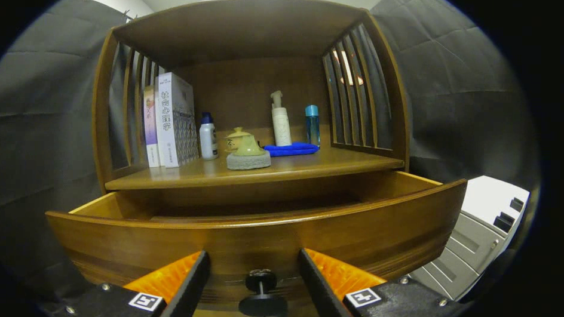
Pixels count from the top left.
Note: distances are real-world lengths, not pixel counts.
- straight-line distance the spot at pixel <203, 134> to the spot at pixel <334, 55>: 0.453 m
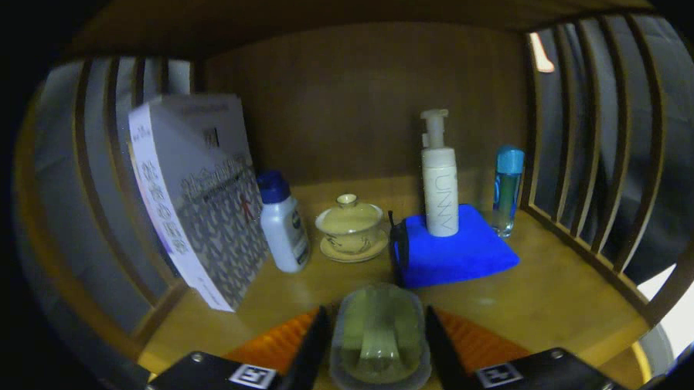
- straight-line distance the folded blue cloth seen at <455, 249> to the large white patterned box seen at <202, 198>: 0.276 m
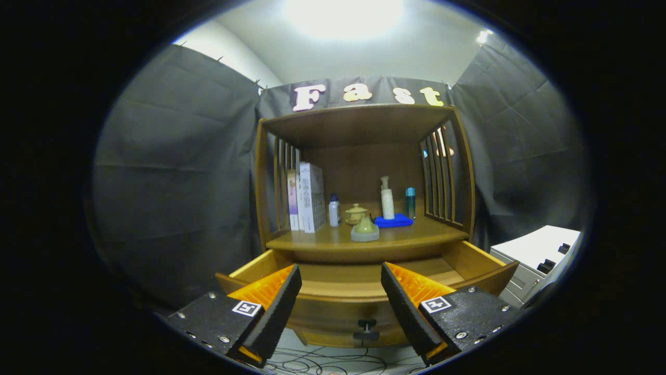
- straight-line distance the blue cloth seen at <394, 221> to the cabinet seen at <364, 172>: 0.281 m
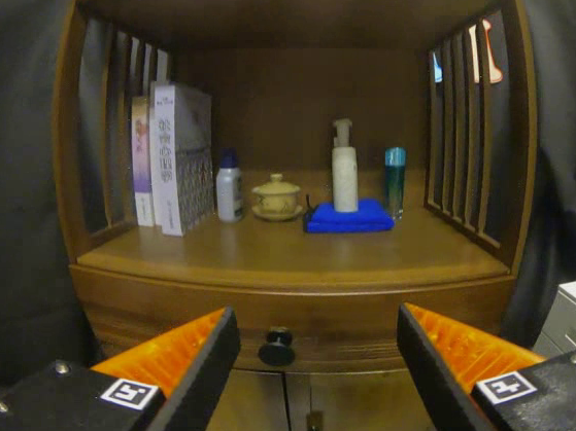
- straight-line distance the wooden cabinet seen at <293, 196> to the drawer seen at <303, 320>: 0.271 m
